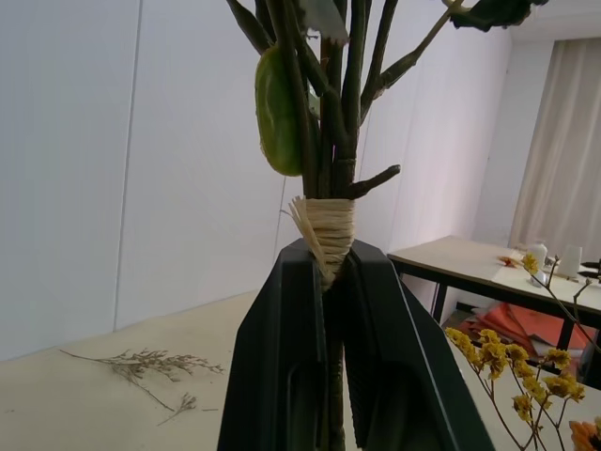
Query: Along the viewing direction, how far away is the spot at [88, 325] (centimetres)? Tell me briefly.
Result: The z-distance from the camera to the spot at [88, 325] is 52.7cm.
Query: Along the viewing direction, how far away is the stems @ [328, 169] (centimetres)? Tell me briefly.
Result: The z-distance from the camera to the stems @ [328, 169] is 8.2cm.
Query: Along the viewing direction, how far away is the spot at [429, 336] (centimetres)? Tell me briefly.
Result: The z-distance from the camera to the spot at [429, 336] is 6.3cm.
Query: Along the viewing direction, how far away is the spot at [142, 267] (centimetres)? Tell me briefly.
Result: The z-distance from the camera to the spot at [142, 267] is 58.0cm.
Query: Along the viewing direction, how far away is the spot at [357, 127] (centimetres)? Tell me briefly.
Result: The z-distance from the camera to the spot at [357, 127] is 8.2cm.
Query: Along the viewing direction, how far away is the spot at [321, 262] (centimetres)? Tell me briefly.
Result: The z-distance from the camera to the spot at [321, 262] is 8.2cm.
